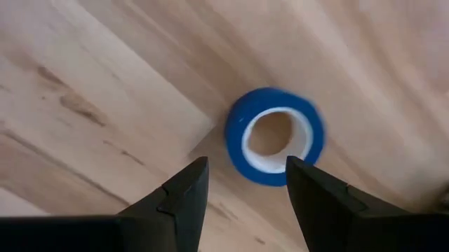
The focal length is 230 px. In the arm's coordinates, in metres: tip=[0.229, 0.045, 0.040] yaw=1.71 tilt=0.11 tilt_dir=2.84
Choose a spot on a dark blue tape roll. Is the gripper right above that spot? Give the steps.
Dark blue tape roll: pixel (274, 136)
Where the gripper would land: (242, 145)
Error right in the image ≈ 0.026 m
Error up in the image ≈ -0.004 m
Image right, in the arm's axes = (cos(yaw), sin(yaw)) = (cos(1.71), sin(1.71)) = (-0.139, 0.990)
Image up, in the arm's axes = (-sin(yaw), cos(yaw)) = (-0.990, -0.139)
Move = error right × image right + error up × image up = 0.026 × (-0.139, 0.990) + (-0.004) × (-0.990, -0.139) = (0.000, 0.026) m
New position = tip + move = (0.229, 0.045) + (0.000, 0.026) = (0.229, 0.071) m
Length of the move = √(0.000² + 0.026²) = 0.026 m
Lined up (within 0.02 m)? 0.026 ≥ 0.02, so no
